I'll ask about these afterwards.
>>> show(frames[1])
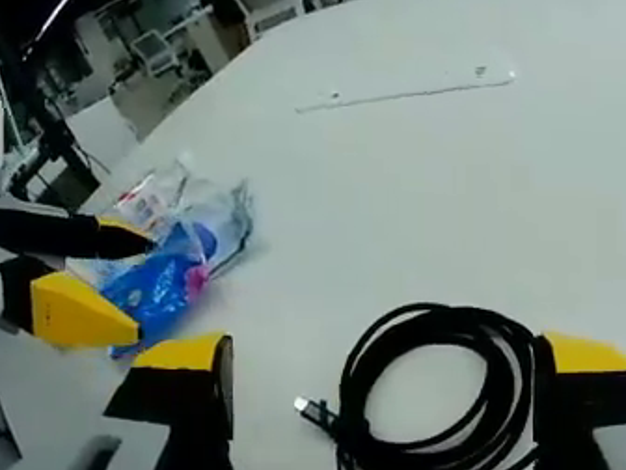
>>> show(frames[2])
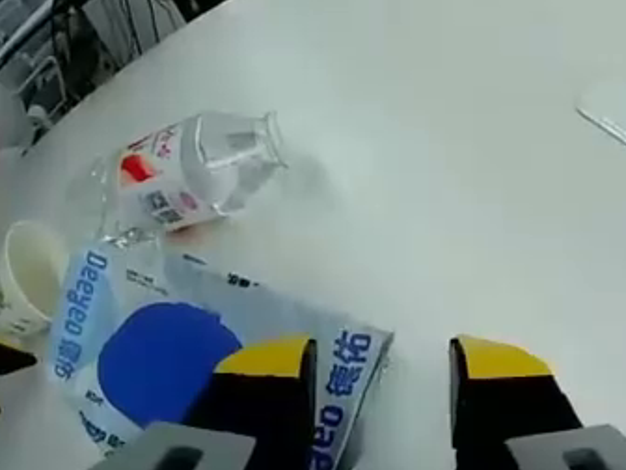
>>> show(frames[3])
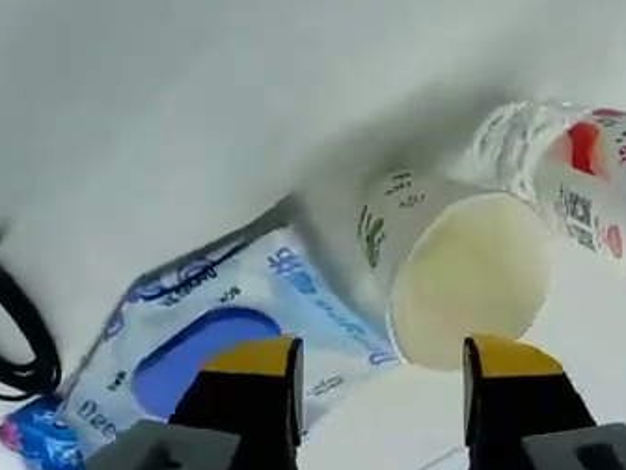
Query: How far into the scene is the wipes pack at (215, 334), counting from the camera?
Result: 7.9 inches.
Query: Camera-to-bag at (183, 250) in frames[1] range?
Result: 13.6 inches.
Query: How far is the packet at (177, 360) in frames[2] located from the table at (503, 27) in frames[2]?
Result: 12.2 inches.
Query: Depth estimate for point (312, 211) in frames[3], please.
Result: 7.6 inches.
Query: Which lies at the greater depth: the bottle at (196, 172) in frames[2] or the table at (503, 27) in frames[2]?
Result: The table.
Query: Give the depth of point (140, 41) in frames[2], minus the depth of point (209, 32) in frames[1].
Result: -95.1 inches.
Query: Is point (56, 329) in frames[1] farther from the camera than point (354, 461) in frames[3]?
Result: Nope.
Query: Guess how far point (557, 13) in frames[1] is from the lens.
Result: 16.3 inches.
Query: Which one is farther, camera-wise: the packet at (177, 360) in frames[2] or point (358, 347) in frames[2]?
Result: The packet at (177, 360) in frames[2].
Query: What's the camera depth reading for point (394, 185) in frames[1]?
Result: 12.9 inches.
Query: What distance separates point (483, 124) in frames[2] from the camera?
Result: 8.0 inches.
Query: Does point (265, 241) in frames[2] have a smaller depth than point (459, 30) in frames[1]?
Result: Yep.
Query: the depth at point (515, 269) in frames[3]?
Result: 5.0 inches.
